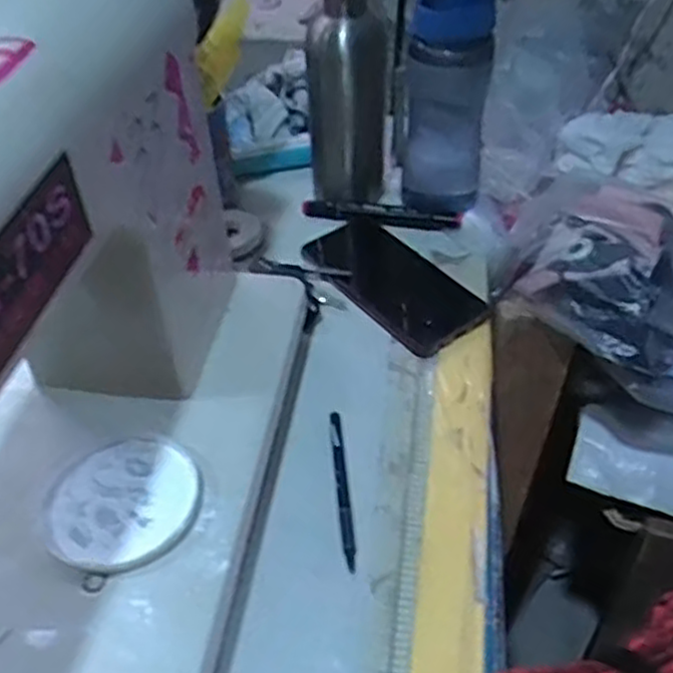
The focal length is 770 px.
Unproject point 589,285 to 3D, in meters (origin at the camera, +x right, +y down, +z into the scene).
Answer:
(0.213, -0.043, 0.645)

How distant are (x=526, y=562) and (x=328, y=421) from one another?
87.3 centimetres

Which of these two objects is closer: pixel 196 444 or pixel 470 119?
pixel 196 444

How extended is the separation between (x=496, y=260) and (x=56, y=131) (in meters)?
0.46

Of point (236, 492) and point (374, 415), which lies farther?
point (374, 415)

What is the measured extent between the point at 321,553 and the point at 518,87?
513mm

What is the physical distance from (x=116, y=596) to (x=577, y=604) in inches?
41.77

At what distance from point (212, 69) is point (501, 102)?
281 mm

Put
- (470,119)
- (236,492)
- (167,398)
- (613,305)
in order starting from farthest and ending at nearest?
(470,119), (613,305), (167,398), (236,492)

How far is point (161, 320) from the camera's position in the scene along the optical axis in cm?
45.0

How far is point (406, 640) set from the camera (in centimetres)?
43.9

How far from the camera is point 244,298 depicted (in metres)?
0.56

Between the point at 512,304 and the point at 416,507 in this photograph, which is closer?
the point at 416,507

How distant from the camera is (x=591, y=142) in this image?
0.73 metres

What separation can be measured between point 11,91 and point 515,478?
0.62 m

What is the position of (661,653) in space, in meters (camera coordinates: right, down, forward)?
(0.128, 0.125, 0.299)

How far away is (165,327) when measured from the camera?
0.45 meters

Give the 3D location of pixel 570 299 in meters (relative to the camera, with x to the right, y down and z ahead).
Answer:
(0.197, -0.031, 0.646)

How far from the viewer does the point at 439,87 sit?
0.67m

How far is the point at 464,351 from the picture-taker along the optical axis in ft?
1.97

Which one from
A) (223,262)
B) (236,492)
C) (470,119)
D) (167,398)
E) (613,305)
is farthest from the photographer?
(470,119)

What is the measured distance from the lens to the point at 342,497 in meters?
0.50

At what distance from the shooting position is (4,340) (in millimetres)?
290
